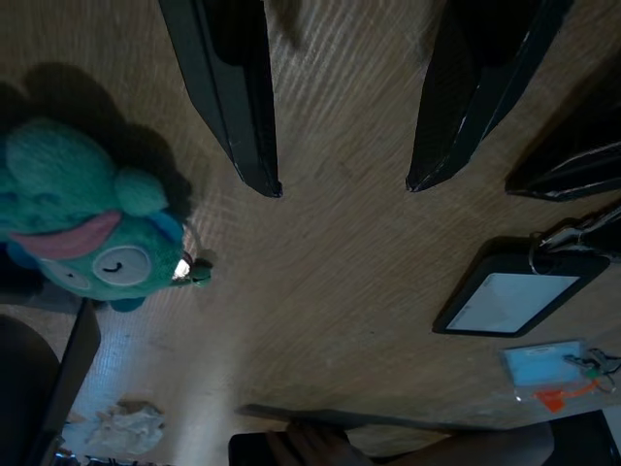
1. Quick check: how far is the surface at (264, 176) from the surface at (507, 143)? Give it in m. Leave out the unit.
0.113
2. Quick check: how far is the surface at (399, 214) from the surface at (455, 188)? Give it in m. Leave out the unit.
0.029
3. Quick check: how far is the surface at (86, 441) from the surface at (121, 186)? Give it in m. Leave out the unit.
0.661
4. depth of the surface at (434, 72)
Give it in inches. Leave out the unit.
3.7
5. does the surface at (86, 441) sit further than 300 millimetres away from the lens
Yes
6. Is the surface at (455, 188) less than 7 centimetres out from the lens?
No
